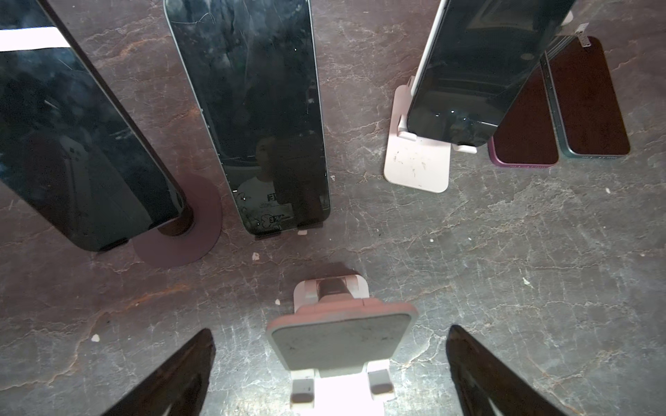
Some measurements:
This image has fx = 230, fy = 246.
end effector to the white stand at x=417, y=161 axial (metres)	0.171
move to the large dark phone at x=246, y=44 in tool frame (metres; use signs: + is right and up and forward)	[-0.044, 0.104, 0.084]
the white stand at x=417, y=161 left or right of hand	right
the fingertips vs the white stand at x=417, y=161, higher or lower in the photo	lower
